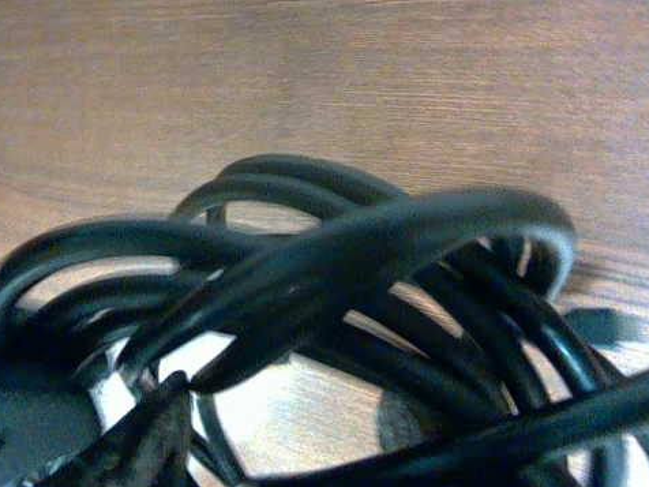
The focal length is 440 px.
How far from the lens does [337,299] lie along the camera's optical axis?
8.3cm

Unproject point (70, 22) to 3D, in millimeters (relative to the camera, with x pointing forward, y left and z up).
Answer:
(386, 235, 204)

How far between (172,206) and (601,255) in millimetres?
303

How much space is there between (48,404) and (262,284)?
0.133ft

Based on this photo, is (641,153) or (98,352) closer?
(98,352)

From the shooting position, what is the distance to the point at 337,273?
8.1 cm

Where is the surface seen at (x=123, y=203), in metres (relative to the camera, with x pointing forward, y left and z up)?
(0.389, 0.184, 0.036)

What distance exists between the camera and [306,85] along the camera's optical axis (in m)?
0.304

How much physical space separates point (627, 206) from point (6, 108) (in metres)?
0.549

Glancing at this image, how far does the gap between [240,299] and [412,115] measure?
22.7 centimetres

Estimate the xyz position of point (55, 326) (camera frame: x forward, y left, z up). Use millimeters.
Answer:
(78, 50, -15)

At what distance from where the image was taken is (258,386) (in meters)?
0.357

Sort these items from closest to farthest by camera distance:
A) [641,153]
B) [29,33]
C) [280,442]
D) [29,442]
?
[29,442] → [641,153] → [280,442] → [29,33]

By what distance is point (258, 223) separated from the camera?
335 mm

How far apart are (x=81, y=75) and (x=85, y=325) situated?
394 mm

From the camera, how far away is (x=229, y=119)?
33.2 cm

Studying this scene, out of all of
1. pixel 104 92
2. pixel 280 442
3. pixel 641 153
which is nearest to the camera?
pixel 641 153

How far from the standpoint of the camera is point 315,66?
0.299 metres

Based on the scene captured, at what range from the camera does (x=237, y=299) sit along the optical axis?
8.3 centimetres

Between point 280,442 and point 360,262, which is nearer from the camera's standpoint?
point 360,262

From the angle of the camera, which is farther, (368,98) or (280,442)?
(280,442)

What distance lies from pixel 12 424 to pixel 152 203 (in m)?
0.331

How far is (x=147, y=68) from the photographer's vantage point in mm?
357
